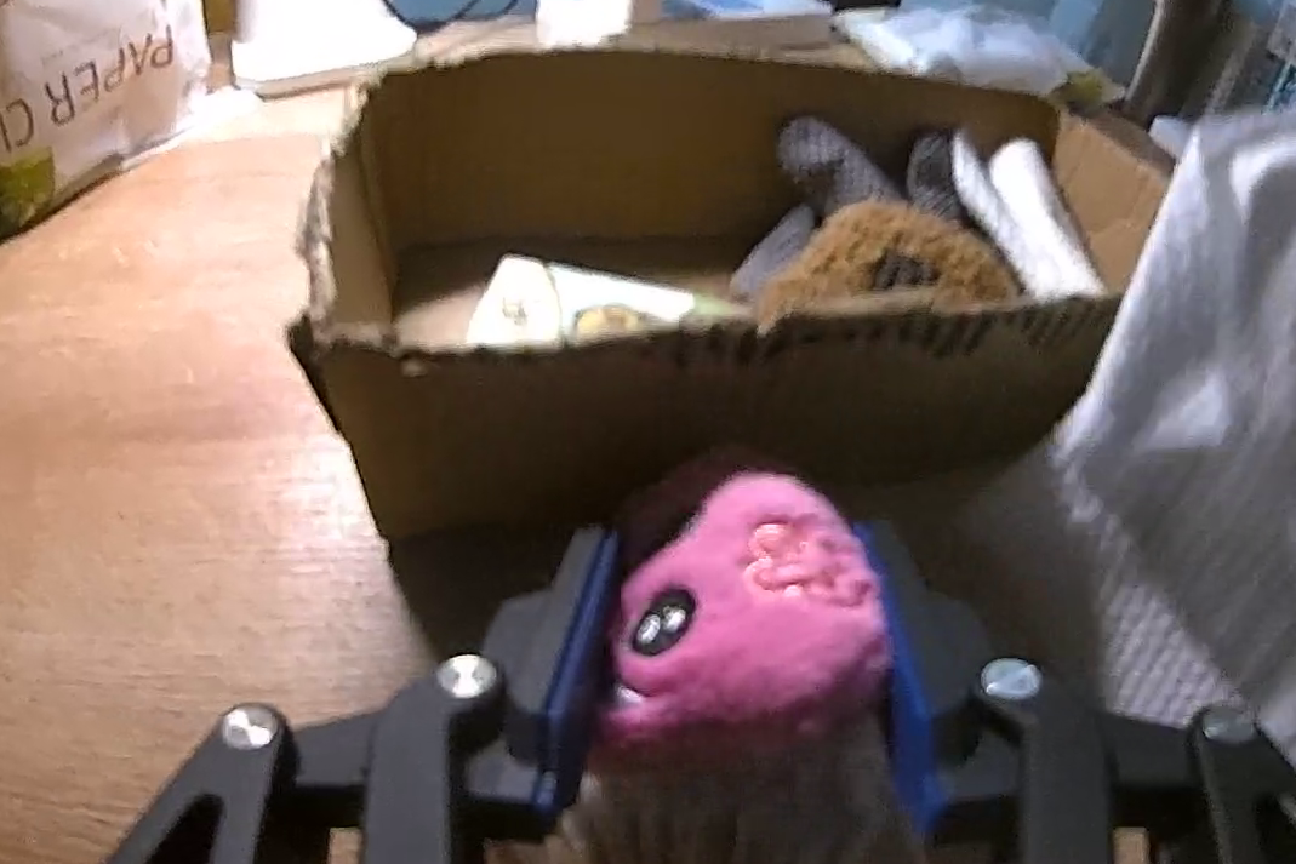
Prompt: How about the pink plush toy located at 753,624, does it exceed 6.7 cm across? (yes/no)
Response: No.

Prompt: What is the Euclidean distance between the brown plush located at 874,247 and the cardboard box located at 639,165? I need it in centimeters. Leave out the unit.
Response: 8.7

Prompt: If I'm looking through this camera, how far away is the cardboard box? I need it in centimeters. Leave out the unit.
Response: 23.9

